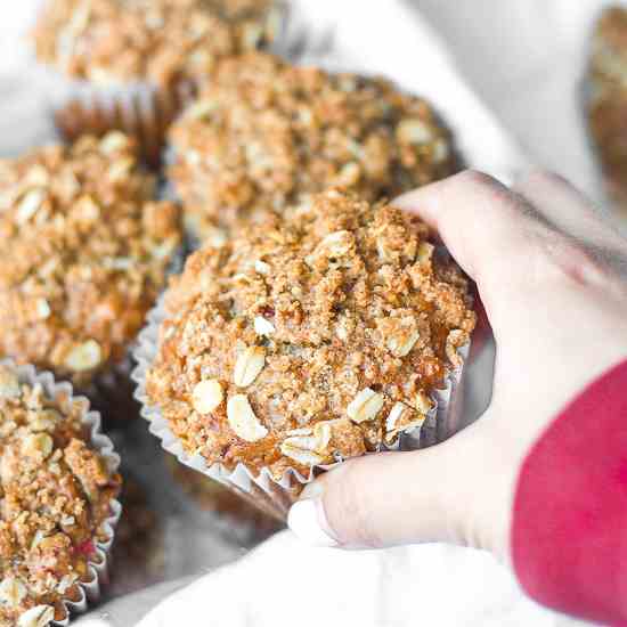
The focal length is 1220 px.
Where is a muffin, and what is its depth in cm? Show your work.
Position in the image: (308, 338)
Edge pixels: (160, 413), (456, 267)
Span in the image = √((456 - 160)² + (413 - 267)²) = 330 px
Real span ≈ 7.1 cm
Depth = focal length · real span / span in the image = 1220 · 7.1 / 330 = 26.2 cm
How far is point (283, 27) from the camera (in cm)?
38.9
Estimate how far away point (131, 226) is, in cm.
32.4
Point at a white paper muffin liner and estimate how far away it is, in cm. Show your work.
Position in the image: (291, 479)
Edge pixels: (149, 424), (450, 436)
Span in the image = √((450 - 149)² + (436 - 424)²) = 301 px
Real span ≈ 6.7 cm
Depth = focal length · real span / span in the image = 1220 · 6.7 / 301 = 27.2 cm
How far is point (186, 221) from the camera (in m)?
0.333
